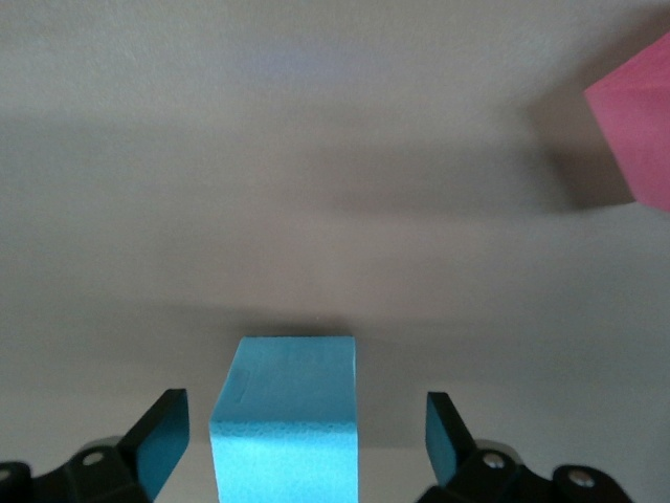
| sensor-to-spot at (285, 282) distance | 199 mm |
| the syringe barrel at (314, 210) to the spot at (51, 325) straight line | syringe barrel not found |
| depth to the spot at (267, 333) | 209 mm |
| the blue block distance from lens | 154 mm |
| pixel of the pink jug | not in this picture |
